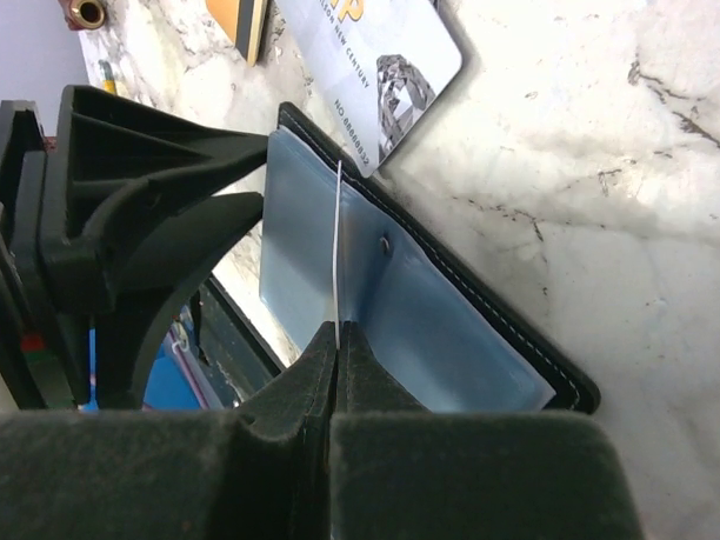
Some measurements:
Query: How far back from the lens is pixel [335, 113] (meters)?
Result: 0.156 meters
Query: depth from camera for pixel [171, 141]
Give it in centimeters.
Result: 18.7 centimeters
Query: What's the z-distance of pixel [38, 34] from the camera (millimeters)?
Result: 551 millimeters
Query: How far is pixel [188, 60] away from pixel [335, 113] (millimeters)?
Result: 163 millimeters
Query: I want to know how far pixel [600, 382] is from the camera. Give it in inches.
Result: 4.3 inches
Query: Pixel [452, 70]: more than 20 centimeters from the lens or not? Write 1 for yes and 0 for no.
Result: 0
